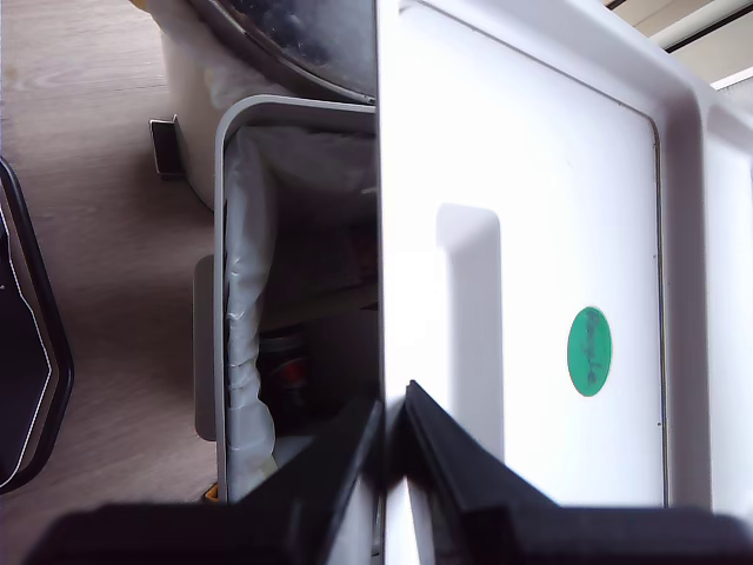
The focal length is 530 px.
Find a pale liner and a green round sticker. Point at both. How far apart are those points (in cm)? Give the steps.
Pale liner: at (241, 341), depth ≈ 26.4 cm
Green round sticker: at (588, 349), depth ≈ 20.9 cm
Offset in the image plane ≈ 14.9 cm
Depth offset = 26.4 - 20.9 = 5.5 cm
Total distance = sqrt(offset in the image plane^2 + depth offset^2) = sqrt(14.9^2 + 5.5^2) = 15.9 cm
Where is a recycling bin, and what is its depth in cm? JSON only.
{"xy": [225, 236], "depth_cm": 26.7}
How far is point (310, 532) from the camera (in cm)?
6.1
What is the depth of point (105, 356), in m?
0.838
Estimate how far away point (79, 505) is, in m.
0.823
